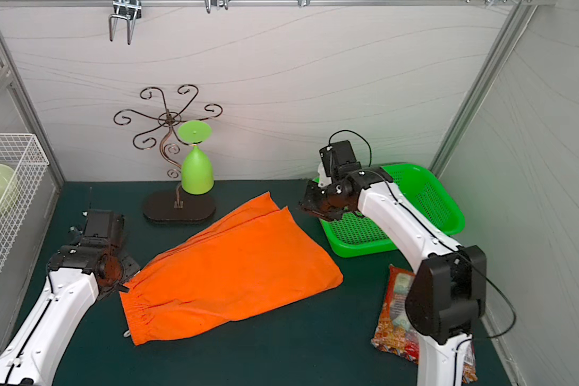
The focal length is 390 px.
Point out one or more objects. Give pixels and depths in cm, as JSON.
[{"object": "dark metal scroll cup stand", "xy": [179, 206], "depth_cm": 115.0}, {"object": "green plastic goblet", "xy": [197, 177], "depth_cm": 94.0}]
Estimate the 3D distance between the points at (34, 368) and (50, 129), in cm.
84.3
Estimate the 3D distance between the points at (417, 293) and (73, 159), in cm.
101.8
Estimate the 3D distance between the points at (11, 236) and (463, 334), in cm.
75.6
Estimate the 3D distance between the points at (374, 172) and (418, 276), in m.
0.22
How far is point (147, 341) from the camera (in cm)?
88.6
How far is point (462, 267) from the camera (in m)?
0.57
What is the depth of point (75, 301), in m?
0.52
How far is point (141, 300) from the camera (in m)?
0.93
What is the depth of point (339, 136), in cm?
76.8
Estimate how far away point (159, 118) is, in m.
0.93
